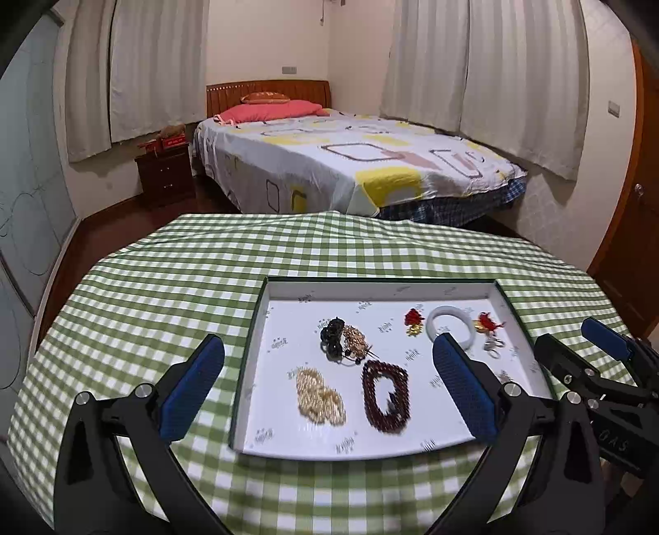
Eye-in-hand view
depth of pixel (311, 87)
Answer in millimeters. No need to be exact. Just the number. 2239
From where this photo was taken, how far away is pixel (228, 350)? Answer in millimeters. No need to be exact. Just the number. 260
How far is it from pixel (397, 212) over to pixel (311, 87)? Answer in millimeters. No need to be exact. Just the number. 2436
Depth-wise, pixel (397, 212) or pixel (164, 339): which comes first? pixel (164, 339)
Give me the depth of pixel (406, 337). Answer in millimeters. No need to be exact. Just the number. 282
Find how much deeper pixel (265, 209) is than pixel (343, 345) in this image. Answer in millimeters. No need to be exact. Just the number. 671
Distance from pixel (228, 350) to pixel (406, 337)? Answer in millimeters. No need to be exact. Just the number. 206
